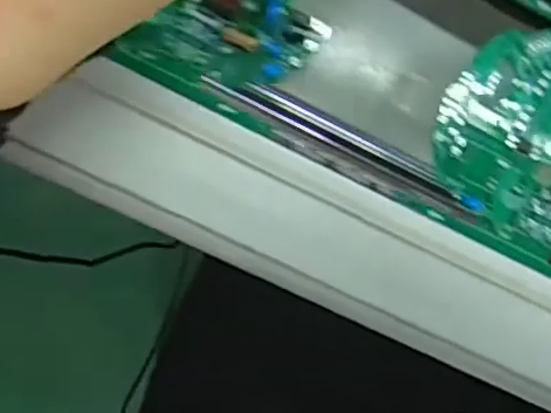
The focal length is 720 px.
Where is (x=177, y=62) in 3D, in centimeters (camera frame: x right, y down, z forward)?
(-3.5, -5.3, 27.7)

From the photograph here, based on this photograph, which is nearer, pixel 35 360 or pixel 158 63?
pixel 158 63

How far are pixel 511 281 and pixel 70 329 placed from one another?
2.813 feet

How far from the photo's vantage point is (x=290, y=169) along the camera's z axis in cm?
28.1

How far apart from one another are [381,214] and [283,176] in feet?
0.135

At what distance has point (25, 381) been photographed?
3.379 ft

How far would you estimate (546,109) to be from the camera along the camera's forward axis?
274 mm

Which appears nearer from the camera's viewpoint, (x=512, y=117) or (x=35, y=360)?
(x=512, y=117)

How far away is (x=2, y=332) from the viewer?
1018 mm

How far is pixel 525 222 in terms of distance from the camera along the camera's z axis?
0.281m

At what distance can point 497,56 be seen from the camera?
0.273 metres

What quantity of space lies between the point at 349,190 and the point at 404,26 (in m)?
0.227

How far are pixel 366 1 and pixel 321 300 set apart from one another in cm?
26.9

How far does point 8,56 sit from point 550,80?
19.3cm

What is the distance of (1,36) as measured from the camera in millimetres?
175

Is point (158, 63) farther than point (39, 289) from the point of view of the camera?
No

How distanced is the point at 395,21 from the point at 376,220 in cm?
23.2

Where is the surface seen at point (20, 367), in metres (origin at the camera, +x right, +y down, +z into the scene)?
(-0.336, 0.217, 1.028)

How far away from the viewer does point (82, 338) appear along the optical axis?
3.409 ft

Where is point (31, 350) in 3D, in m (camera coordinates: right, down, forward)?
(-0.323, 0.194, 1.030)

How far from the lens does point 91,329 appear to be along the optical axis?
1.038 metres
